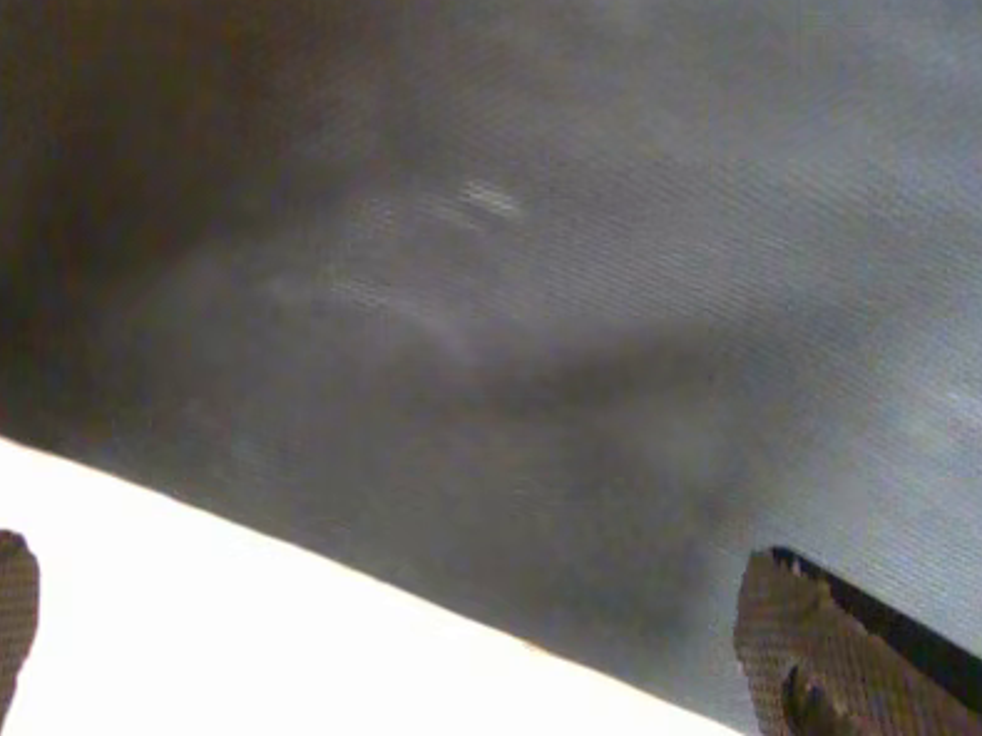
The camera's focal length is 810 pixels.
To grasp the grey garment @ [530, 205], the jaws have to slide right.
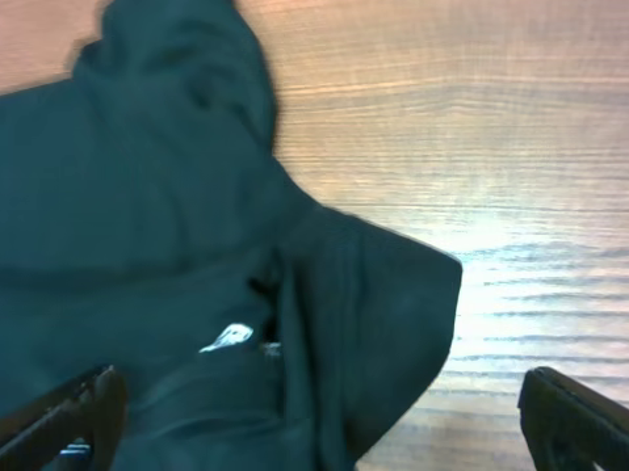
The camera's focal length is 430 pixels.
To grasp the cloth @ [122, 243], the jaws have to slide left.
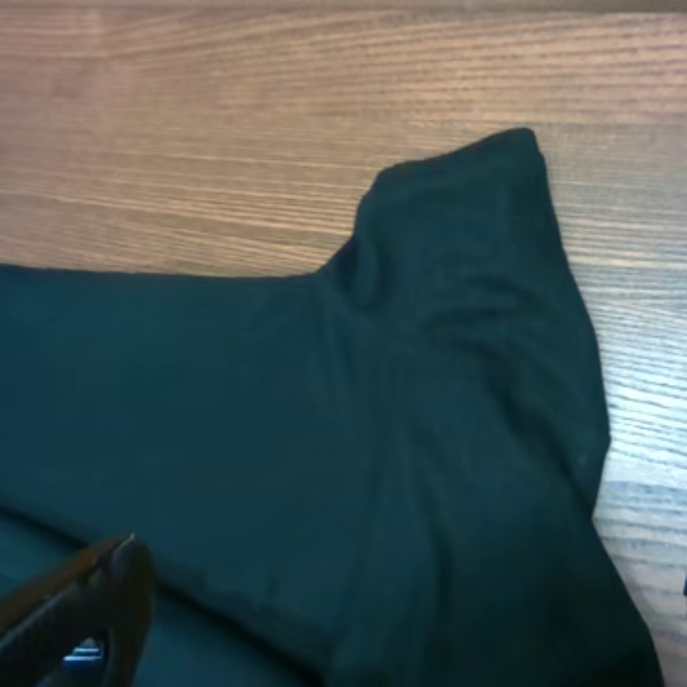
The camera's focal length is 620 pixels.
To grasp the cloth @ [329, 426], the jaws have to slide left.
